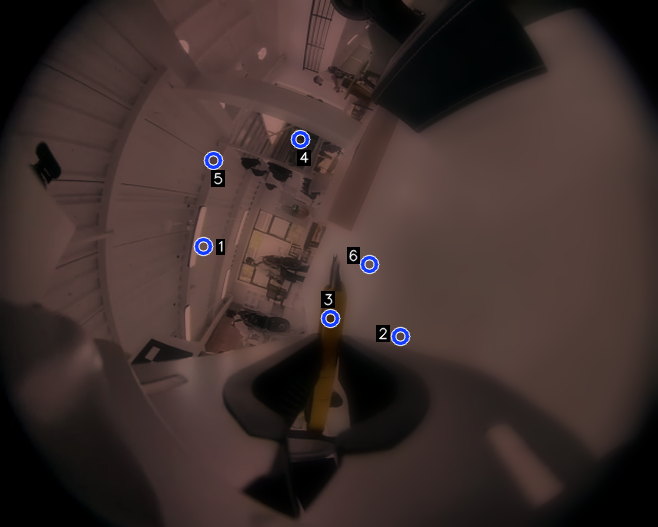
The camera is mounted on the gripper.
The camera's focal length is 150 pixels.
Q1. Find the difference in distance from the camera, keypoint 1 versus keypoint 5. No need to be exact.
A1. 102 cm

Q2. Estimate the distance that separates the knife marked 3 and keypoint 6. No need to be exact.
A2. 14 cm

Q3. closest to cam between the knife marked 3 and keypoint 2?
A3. The knife marked 3

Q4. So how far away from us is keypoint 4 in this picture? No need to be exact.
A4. 138 cm

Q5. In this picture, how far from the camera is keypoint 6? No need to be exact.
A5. 22 cm

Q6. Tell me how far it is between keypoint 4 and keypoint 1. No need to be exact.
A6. 353 cm

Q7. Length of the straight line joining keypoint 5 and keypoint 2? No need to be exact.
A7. 360 cm

